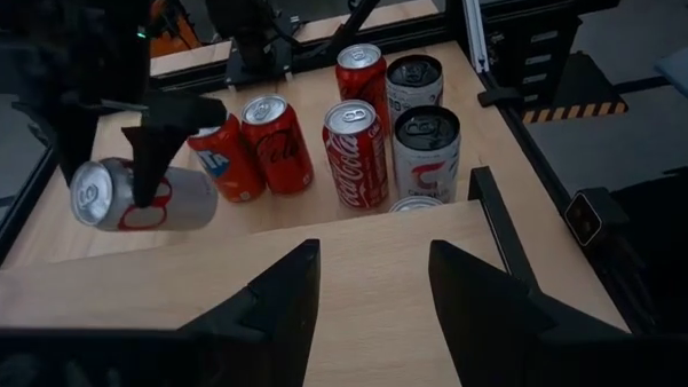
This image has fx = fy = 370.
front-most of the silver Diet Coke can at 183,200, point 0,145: The silver Diet Coke can at 183,200
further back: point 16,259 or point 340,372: Point 16,259
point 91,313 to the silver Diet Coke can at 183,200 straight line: 11.4cm
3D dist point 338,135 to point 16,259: 49.2cm
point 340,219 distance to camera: 45.9cm
